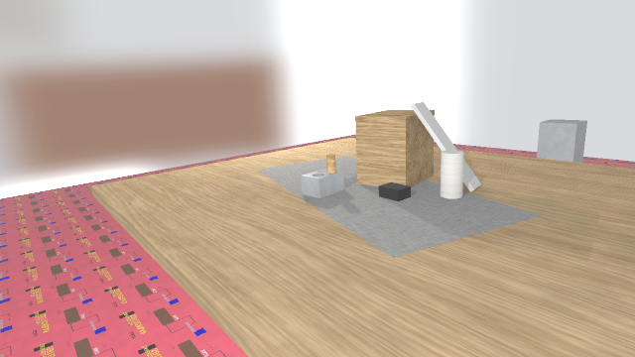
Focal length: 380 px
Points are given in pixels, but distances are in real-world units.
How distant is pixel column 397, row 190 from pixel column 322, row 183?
around 138 mm

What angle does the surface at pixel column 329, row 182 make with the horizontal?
around 90 deg

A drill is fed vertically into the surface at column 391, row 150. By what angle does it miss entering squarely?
around 90 deg

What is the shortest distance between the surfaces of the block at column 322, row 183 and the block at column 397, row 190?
around 84 mm

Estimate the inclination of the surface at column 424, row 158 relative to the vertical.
around 0 deg

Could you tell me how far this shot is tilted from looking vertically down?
around 76 deg

